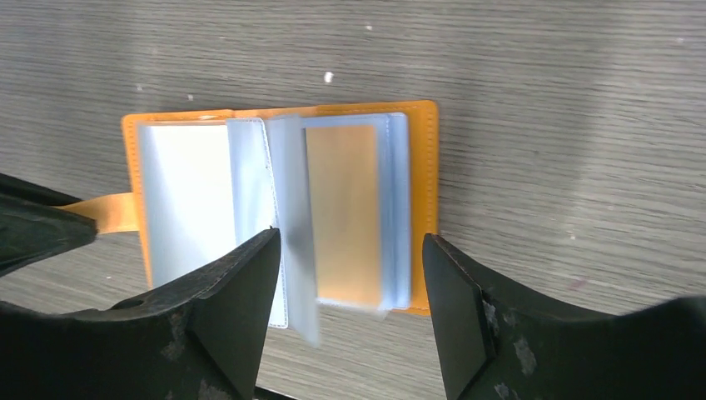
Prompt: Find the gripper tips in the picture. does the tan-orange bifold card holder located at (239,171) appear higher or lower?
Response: higher

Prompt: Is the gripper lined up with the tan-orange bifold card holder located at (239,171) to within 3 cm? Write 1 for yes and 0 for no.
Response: 0

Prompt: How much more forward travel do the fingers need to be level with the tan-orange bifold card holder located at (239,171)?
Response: 3 cm

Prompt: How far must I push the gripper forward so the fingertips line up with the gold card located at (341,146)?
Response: 4 cm

